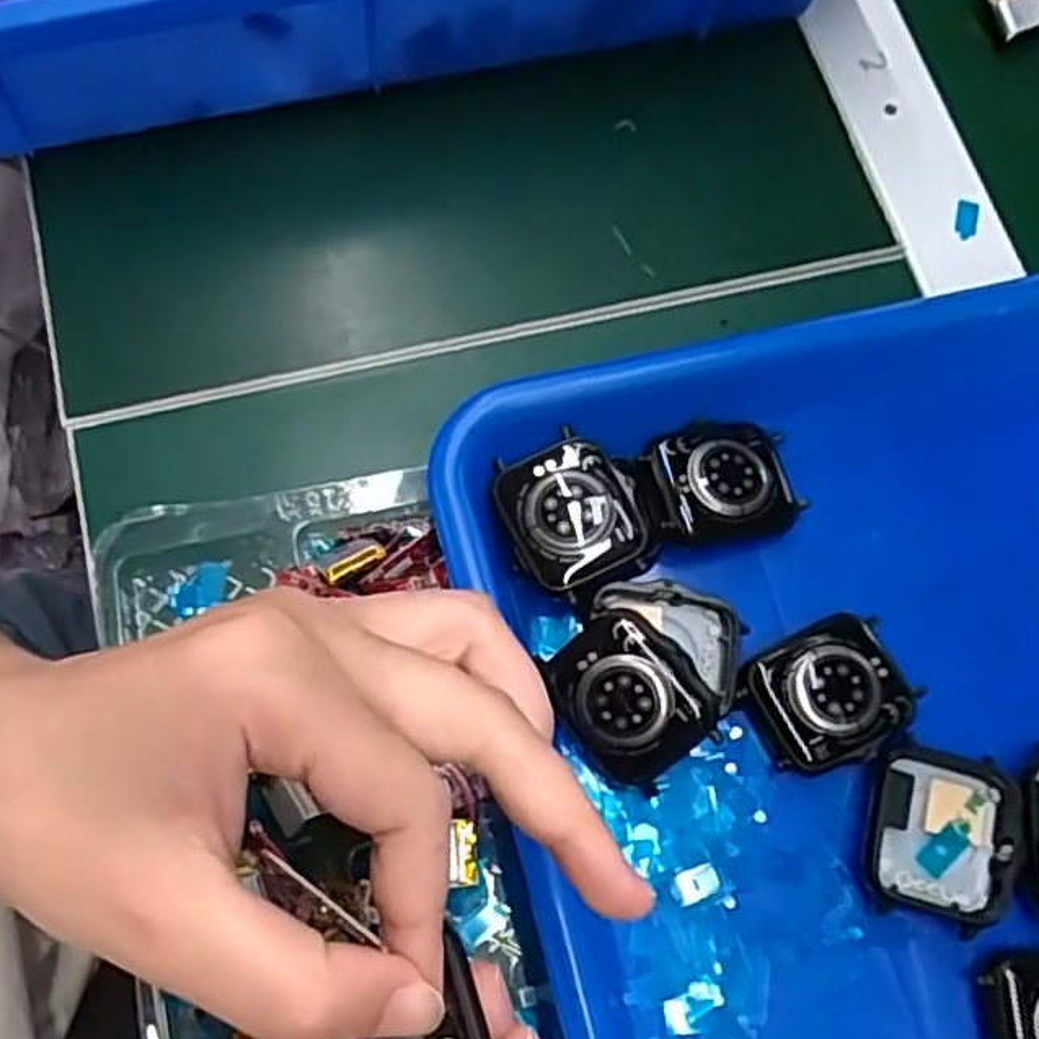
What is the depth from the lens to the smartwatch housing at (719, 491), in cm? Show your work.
Edges: (641, 486), (792, 486)
Real span across the view: about 4.4 cm
Span in pixels = 792 - 641 = 151 px
Focal length: about 920 px
Distance from the camera = focal length * real span / span in pixels = 920 * 4.4 / 151 = 26.8 cm
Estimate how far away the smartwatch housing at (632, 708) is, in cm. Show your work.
Edges: (580, 628), (684, 758)
Real span across the view: about 4.5 cm
Span in pixels = sqrt((684 - 580)^2 + (758 - 628)^2) = 166 px
Distance from the camera = focal length * real span / span in pixels = 920 * 4.5 / 166 = 24.9 cm
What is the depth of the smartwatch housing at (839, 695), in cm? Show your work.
Edges: (762, 736), (893, 658)
Real span across the view: about 4.2 cm
Span in pixels = sqrt((893 - 762)^2 + (736 - 658)^2) = 152 px
Distance from the camera = focal length * real span / span in pixels = 920 * 4.2 / 152 = 25.4 cm
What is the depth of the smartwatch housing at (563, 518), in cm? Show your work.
Edges: (565, 433), (629, 578)
Real span across the view: about 4.4 cm
Span in pixels = sqrt((629 - 565)^2 + (578 - 433)^2) = 158 px
Distance from the camera = focal length * real span / span in pixels = 920 * 4.4 / 158 = 25.6 cm
